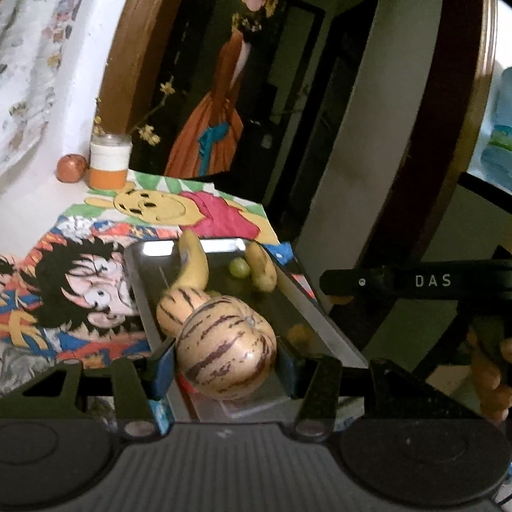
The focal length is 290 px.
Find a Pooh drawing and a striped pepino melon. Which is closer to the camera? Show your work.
Pooh drawing: at (210, 216), depth ≈ 55.4 cm
Striped pepino melon: at (225, 347), depth ≈ 12.3 cm
Depths: 12.3 < 55.4
Closer to the camera: striped pepino melon
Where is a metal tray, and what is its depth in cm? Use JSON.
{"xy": [153, 264], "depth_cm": 36.7}
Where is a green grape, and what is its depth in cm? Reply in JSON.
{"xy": [238, 267], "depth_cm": 37.7}
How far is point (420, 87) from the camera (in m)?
0.794
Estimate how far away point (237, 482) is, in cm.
4.3
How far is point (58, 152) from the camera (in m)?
0.536
